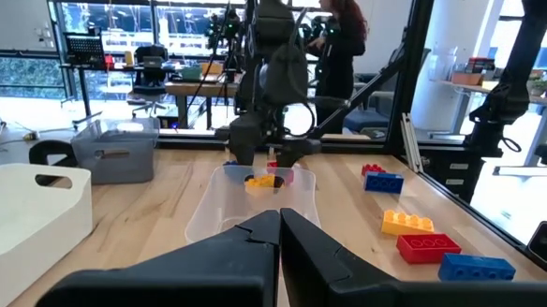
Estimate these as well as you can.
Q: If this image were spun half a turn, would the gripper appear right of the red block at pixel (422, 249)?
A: Yes.
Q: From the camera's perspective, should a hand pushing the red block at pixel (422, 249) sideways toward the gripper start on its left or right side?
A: Right.
